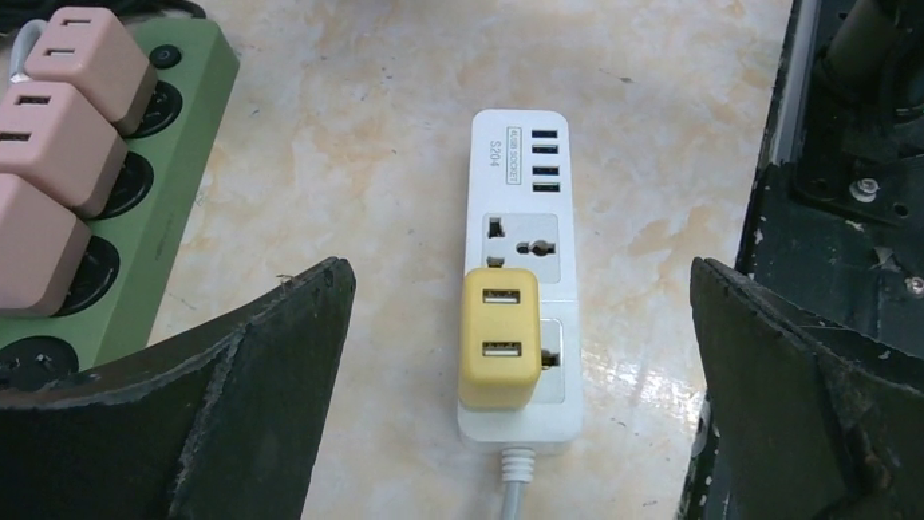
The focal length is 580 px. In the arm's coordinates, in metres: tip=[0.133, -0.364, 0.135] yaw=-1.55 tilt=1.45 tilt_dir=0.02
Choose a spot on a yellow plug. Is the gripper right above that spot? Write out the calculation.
Yellow plug: at (500, 349)
Where the gripper would land: (516, 335)
Error right in the image ≈ -0.005 m
Error up in the image ≈ -0.004 m
Image right, in the arm's axes = (cos(yaw), sin(yaw)) = (cos(-1.55), sin(-1.55)) = (0.021, -1.000)
Image up, in the arm's axes = (-sin(yaw), cos(yaw)) = (1.000, 0.021)
Move = error right · image right + error up · image up = -0.005 · (0.021, -1.000) + (-0.004) · (1.000, 0.021) = (-0.004, 0.005) m
Target = tip + move = (0.133, -0.364) + (-0.004, 0.005) = (0.129, -0.359) m
Distance to move = √((-0.004)² + 0.005²) = 0.006 m
Lined up (within 0.02 m)? 0.006 < 0.02, so yes
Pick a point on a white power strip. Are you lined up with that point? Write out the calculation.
White power strip: at (520, 192)
Where the gripper would land: (516, 335)
Error right in the image ≈ 0.002 m
Error up in the image ≈ 0.085 m
Image right, in the arm's axes = (cos(yaw), sin(yaw)) = (cos(-1.55), sin(-1.55)) = (0.021, -1.000)
Image up, in the arm's axes = (-sin(yaw), cos(yaw)) = (1.000, 0.021)
Move = error right · image right + error up · image up = 0.002 · (0.021, -1.000) + 0.085 · (1.000, 0.021) = (0.085, 0.000) m
Target = tip + move = (0.133, -0.364) + (0.085, 0.000) = (0.218, -0.364) m
Distance to move = √(0.085² + 0.000²) = 0.085 m
Lined up (within 0.02 m)? 0.085 ≥ 0.02, so no
